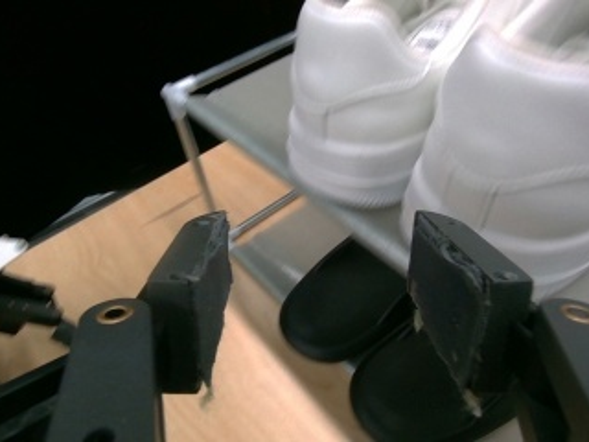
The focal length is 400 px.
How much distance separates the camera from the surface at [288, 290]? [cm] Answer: It's 41.1 cm away.
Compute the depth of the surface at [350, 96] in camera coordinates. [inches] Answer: Depth: 7.2 in.
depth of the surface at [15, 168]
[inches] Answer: I'd say 43.5 in.
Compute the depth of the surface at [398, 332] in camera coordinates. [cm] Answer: Maybe 34.0 cm.
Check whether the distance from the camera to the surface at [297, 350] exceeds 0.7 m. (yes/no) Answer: no
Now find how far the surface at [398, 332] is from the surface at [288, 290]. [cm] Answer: ~12.1 cm
